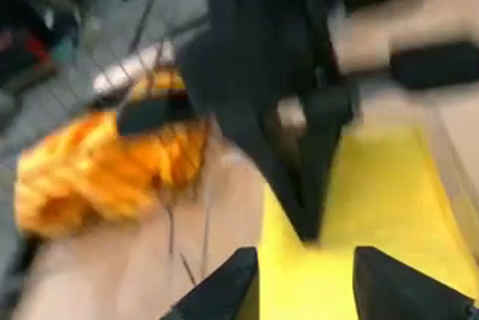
**Question:** How far must the end effector move forward until its tips are level with the yellow cloth at (378, 218), in meters?
**Answer:** 0.158

**Question:** The yellow cloth at (378, 218) sideways from the fingers: how far, in meters?
**Answer:** 0.056 to the right

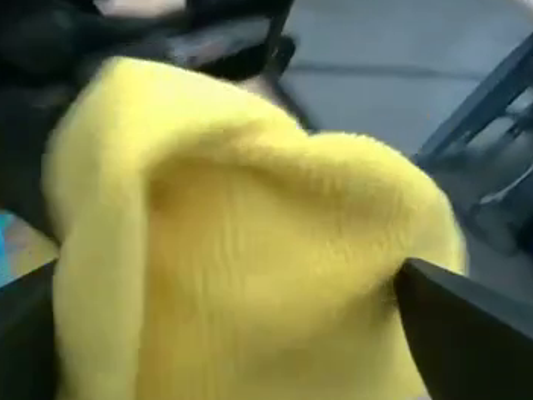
**Question:** The hanging towel at (230, 260) sideways from the fingers: how far, in meters?
**Answer:** 0.005 to the left

